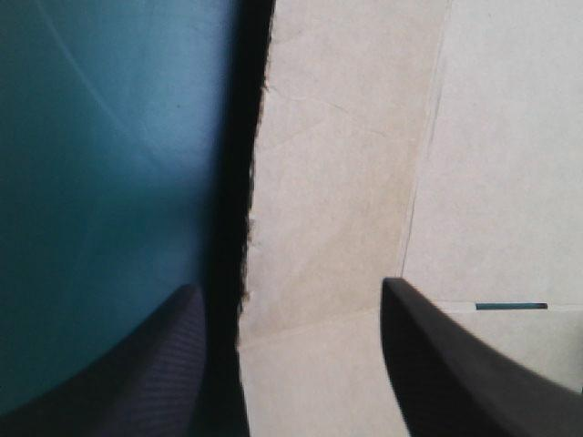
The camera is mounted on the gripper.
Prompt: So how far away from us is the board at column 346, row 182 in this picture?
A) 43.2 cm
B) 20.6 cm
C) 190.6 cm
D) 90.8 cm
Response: B

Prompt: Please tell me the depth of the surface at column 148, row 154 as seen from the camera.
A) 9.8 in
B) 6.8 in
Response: B

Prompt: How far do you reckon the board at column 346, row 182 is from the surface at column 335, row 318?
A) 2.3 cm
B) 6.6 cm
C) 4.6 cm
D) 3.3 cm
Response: B

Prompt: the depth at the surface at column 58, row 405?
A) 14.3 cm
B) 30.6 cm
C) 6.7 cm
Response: C

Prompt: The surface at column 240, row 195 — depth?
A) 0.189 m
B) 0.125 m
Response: A

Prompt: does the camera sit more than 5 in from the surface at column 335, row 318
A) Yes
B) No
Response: A

